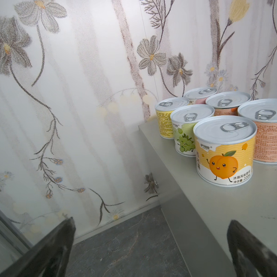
<question>Work out how long the yellow peach can seen at (225, 149) is.</question>
<answer>approximately 0.095 m</answer>
<question>Could you estimate how far the yellow peach can seen at (225, 149) is from the camera?</question>
<answer>approximately 0.177 m</answer>
